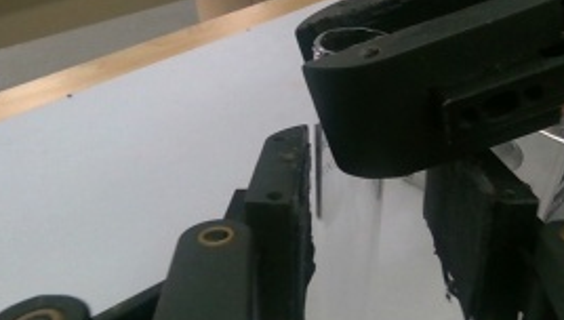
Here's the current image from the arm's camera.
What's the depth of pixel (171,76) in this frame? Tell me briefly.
Looking through the camera, pixel (171,76) is about 43.4cm away.
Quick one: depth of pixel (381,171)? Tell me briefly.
In this image, the depth of pixel (381,171) is roughly 7.9cm.
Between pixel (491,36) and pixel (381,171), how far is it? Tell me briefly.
The distance from pixel (381,171) to pixel (491,36) is 2.9cm.
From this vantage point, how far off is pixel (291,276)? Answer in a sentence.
Seen from the camera, pixel (291,276) lies at a depth of 7.9cm.
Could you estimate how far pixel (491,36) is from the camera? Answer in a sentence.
Seen from the camera, pixel (491,36) lies at a depth of 6.2cm.
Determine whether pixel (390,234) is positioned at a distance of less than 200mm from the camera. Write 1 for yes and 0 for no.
0
